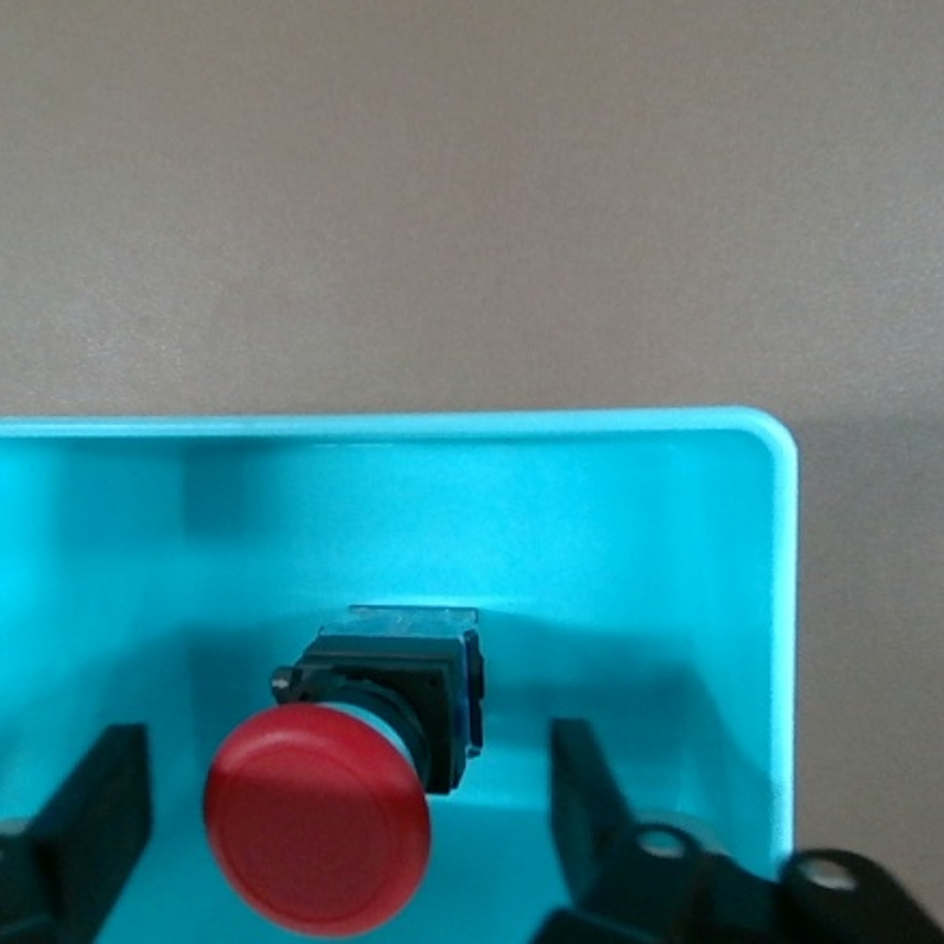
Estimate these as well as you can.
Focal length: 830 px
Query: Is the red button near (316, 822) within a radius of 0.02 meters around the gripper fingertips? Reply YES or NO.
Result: NO.
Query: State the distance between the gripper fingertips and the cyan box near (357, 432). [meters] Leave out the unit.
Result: 0.070
